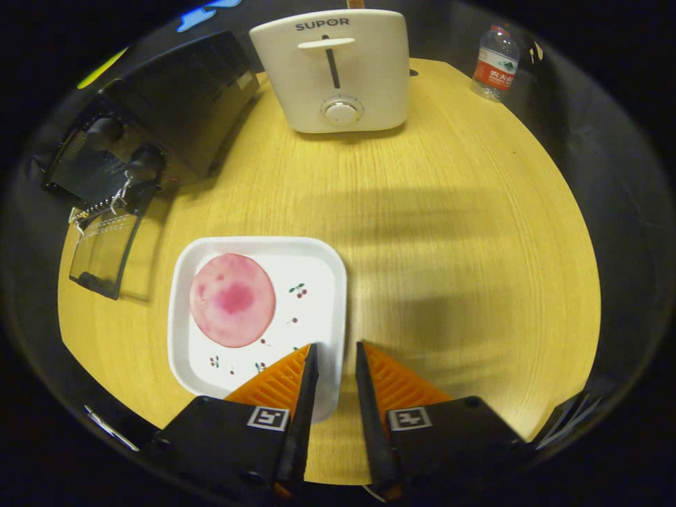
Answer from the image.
(1) Compute the depth of the round wooden table at pixel (448, 282) in camera coordinates. Report lengths in centimetres.
Solution: 14.9 centimeters
(2) Compute the depth of the food at pixel (233, 300) in camera coordinates. Report lengths in centimetres.
Solution: 16.3 centimeters
(3) Compute the depth of the white square plate at pixel (322, 282) in camera coordinates. Report lengths in centimetres.
Solution: 16.5 centimeters
(4) Compute the depth of point (463, 104) in camera coordinates. Report lengths in centimetres.
Solution: 23.4 centimeters
(5) Compute the depth of point (378, 336) in camera coordinates. Report lengths in centimetres.
Solution: 14.2 centimeters
(6) Compute the depth of point (330, 347) in camera coordinates. Report lengths in centimetres.
Solution: 14.3 centimeters
(7) Depth of point (501, 305) from the viewer, in centimetres?
Solution: 13.4 centimeters
